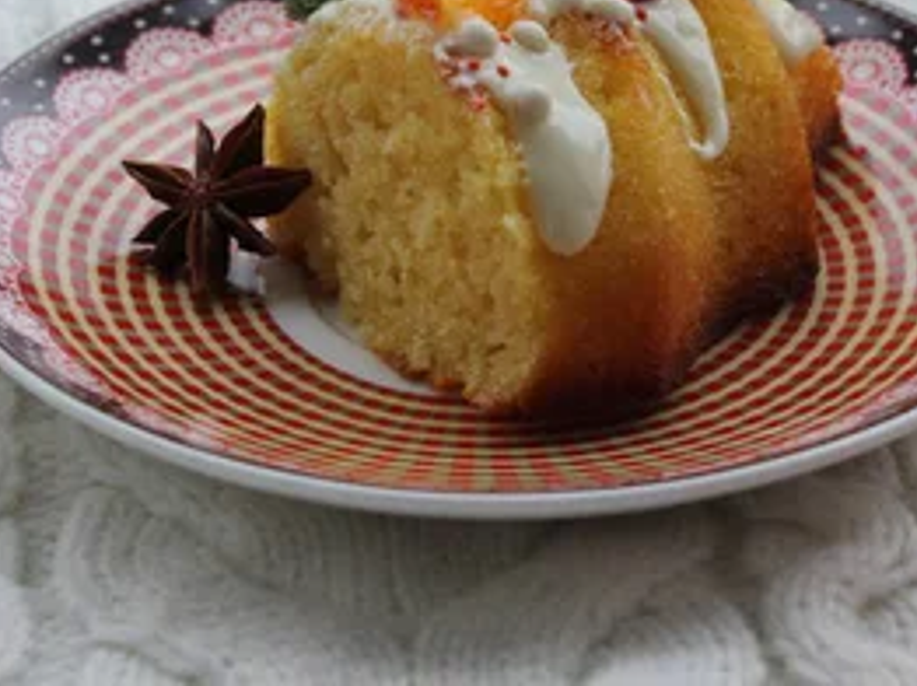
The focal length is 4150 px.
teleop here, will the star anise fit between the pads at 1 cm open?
No.
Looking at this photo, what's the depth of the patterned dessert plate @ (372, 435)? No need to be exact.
63 cm.
